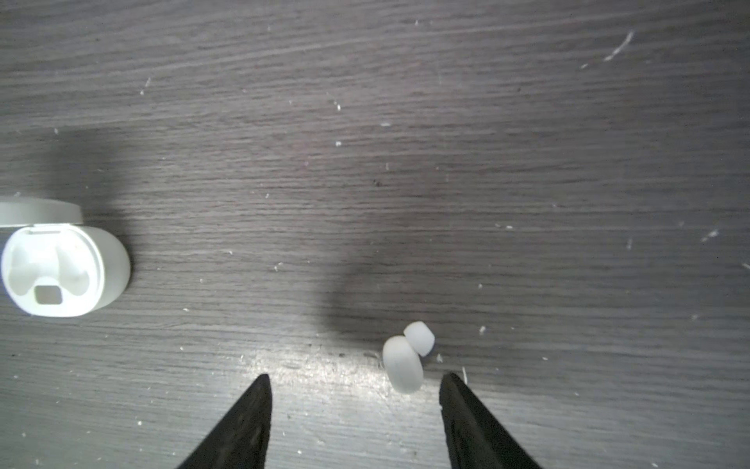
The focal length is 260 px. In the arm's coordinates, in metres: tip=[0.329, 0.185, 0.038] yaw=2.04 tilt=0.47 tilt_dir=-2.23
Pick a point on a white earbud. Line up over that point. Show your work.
White earbud: at (405, 360)
Spot straight below the gripper: (368, 352)
Gap right in the image ≈ 0.018 m
Gap up in the image ≈ 0.004 m
Image right, in the arm's axes = (cos(yaw), sin(yaw)) = (cos(2.04), sin(2.04)) = (-0.452, 0.892)
Image up, in the arm's axes = (-sin(yaw), cos(yaw)) = (-0.892, -0.452)
Move = gap right × image right + gap up × image up = 0.018 × (-0.452, 0.892) + 0.004 × (-0.892, -0.452) = (-0.012, 0.014) m
Target = tip + move = (0.329, 0.185) + (-0.012, 0.014) = (0.317, 0.199) m
Length of the move = √((-0.012)² + 0.014²) = 0.018 m
Lined up already (within 0.02 m)? 0.018 < 0.02, so yes
